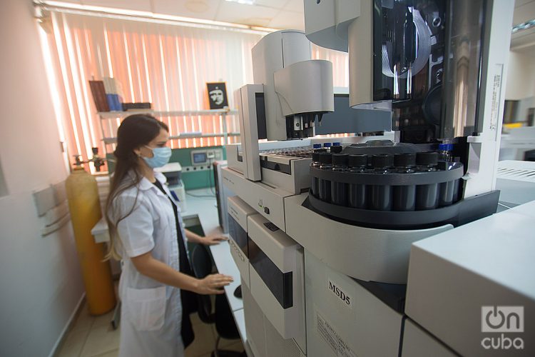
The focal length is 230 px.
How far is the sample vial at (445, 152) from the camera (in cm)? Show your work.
Edge pixels: (445, 143), (445, 161)
Actual size ≈ 2.8 cm
Size in the image = 161 - 143 = 18 px
Depth = focal length × actual size / size in the image = 230 × 2.8 / 18 = 35.8 cm
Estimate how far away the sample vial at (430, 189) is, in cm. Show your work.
Edge pixels: (427, 152), (427, 209)
Actual size ≈ 7.4 cm
Size in the image = 209 - 152 = 57 px
Depth = focal length × actual size / size in the image = 230 × 7.4 / 57 = 29.9 cm
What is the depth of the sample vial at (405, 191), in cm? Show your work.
Edge pixels: (404, 153), (404, 211)
Actual size ≈ 7.3 cm
Size in the image = 211 - 153 = 58 px
Depth = focal length × actual size / size in the image = 230 × 7.3 / 58 = 28.9 cm
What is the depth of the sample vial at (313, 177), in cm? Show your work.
Edge pixels: (315, 152), (314, 195)
Actual size ≈ 7.3 cm
Size in the image = √((315 - 314)² + (195 - 152)²) = 43 px
Depth = focal length × actual size / size in the image = 230 × 7.3 / 43 = 39.0 cm
